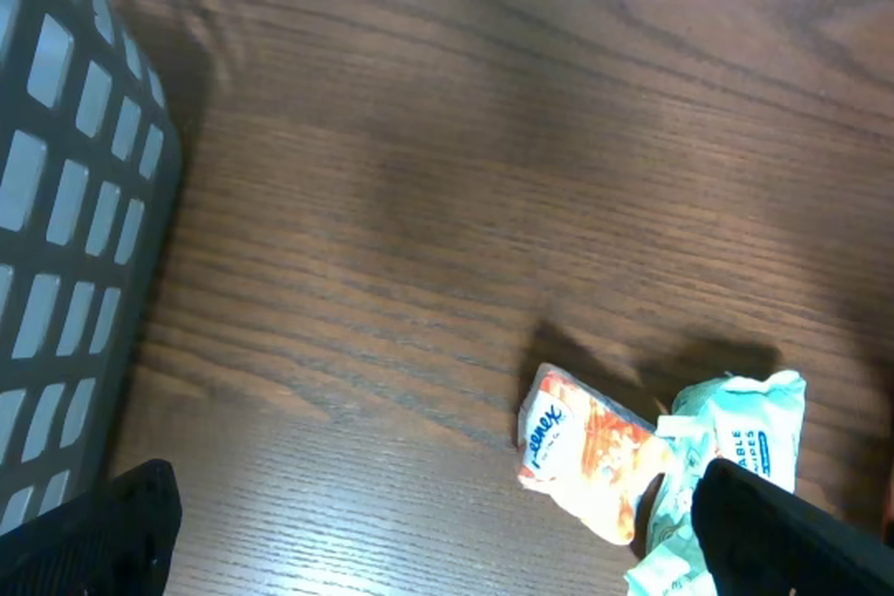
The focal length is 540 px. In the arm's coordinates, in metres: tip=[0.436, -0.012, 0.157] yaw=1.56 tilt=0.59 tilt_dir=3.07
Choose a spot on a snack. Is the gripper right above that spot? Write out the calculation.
Snack: at (593, 454)
Where the gripper would land: (419, 415)
Error right in the picture ~ 0.069 m
Error up in the picture ~ -0.012 m
Picture right, in the arm's axes = (cos(yaw), sin(yaw)) = (cos(1.56), sin(1.56)) = (0.011, 1.000)
Picture up, in the arm's axes = (-sin(yaw), cos(yaw)) = (-1.000, 0.011)
Move = error right * picture right + error up * picture up = 0.069 * (0.011, 1.000) + (-0.012) * (-1.000, 0.011) = (0.013, 0.069) m
Target = tip + move = (0.436, -0.012) + (0.013, 0.069) = (0.449, 0.057) m
Length of the move = sqrt(0.013**2 + 0.069**2) = 0.070 m
Lined up (within 0.02 m)? 0.070 >= 0.02, so no
